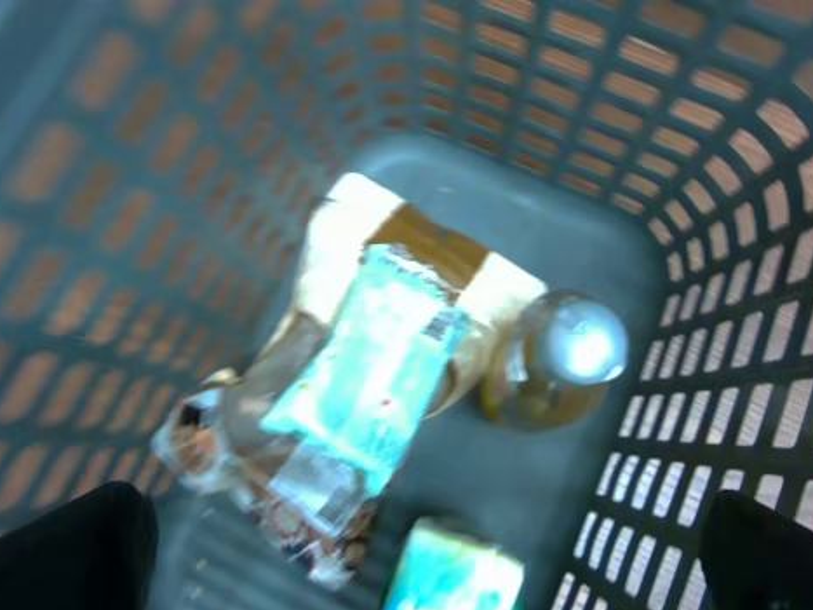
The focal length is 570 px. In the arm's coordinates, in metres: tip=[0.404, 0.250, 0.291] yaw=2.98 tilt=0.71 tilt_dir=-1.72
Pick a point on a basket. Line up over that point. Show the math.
Basket: at (700, 154)
Where the gripper would land: (425, 475)
Gap right in the image ≈ 0.142 m
Gap up in the image ≈ 0.163 m
Image right, in the arm's axes = (cos(yaw), sin(yaw)) = (cos(2.98), sin(2.98)) = (-0.987, 0.161)
Image up, in the arm's axes = (-sin(yaw), cos(yaw)) = (-0.161, -0.987)
Move = gap right × image right + gap up × image up = 0.142 × (-0.987, 0.161) + 0.163 × (-0.161, -0.987) = (-0.166, -0.138) m
Goal = tip + move = (0.404, 0.250) + (-0.166, -0.138) = (0.238, 0.112) m
Distance to move = √((-0.166)² + (-0.138)²) = 0.216 m
Lined up before moving (within 0.02 m)? 0.216 ≥ 0.02, so no
